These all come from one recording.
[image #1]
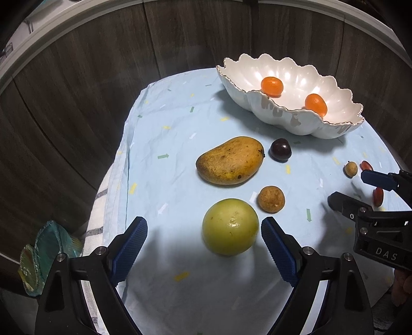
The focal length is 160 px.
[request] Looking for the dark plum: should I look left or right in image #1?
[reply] right
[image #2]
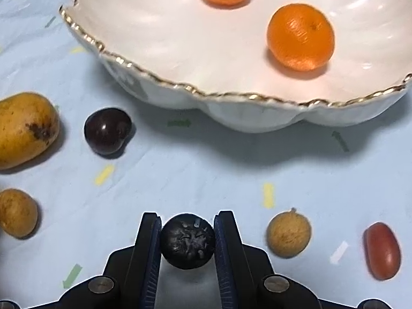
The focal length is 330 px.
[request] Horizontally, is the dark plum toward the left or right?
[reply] left
